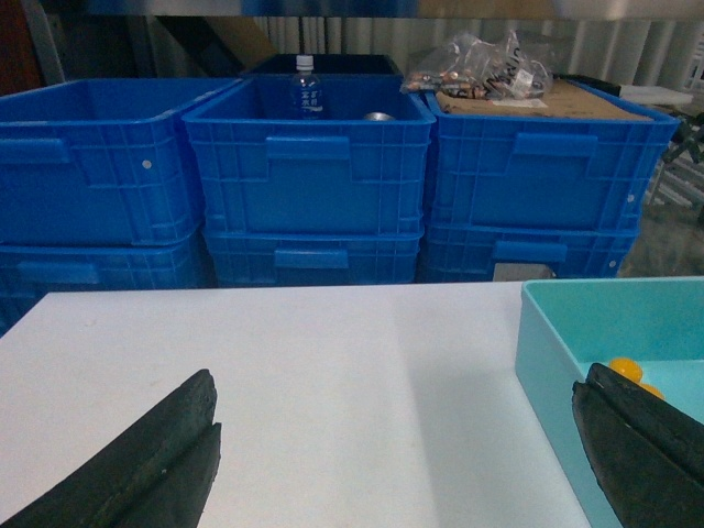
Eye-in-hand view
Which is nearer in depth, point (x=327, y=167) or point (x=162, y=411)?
Point (x=162, y=411)
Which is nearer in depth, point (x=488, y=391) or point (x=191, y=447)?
Point (x=191, y=447)
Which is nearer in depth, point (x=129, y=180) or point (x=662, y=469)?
Point (x=662, y=469)
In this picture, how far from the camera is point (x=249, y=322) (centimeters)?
Approximately 52.5 cm
